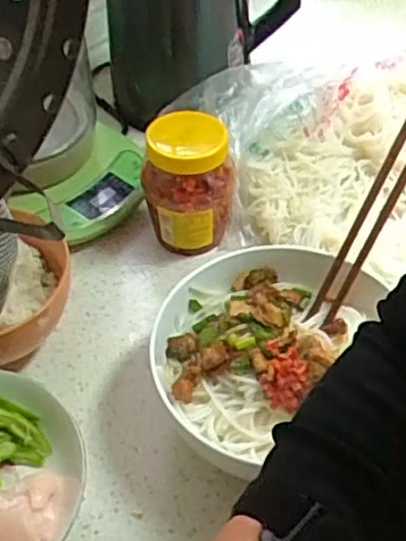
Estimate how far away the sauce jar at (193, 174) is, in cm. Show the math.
Opposite edges: (187, 110), (187, 255)
True size ≈ 13.4 cm
Apparent size = 255 − 110 = 145 px
Focal length ≈ 700 px
Distance from the camera = focal length × true size ÷ apparent size = 700 × 13.4 ÷ 145 = 64.7 cm
